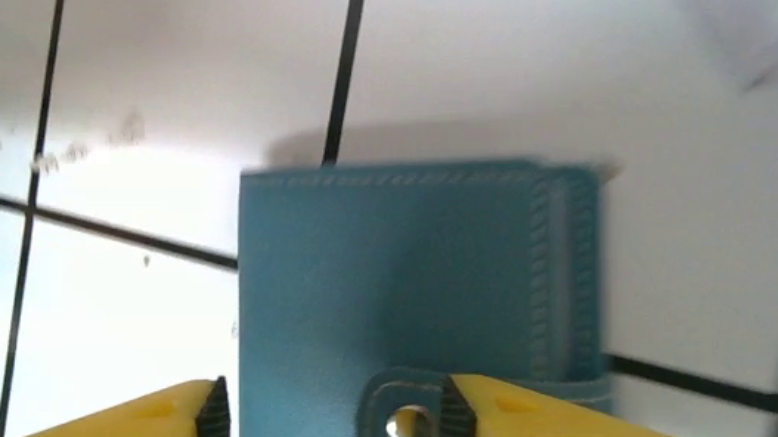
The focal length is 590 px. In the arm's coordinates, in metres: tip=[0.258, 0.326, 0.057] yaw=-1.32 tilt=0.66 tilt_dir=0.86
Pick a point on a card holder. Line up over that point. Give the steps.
Card holder: pixel (411, 276)
Where the gripper would land: (383, 374)
Error right in the image: about 0.006 m
Error up in the image: about 0.019 m
Image right, in the arm's axes = (cos(yaw), sin(yaw)) = (cos(-1.32), sin(-1.32)) = (0.248, -0.969)
Image up, in the arm's axes = (-sin(yaw), cos(yaw)) = (0.969, 0.248)
Move = error right * image right + error up * image up = 0.006 * (0.248, -0.969) + 0.019 * (0.969, 0.248) = (0.020, -0.001) m
New position = tip + move = (0.258, 0.326) + (0.020, -0.001) = (0.278, 0.325) m
Distance to move = sqrt(0.020^2 + (-0.001)^2) = 0.02002 m
Already lined up (within 0.02 m)? 0.02002 >= 0.02, so no
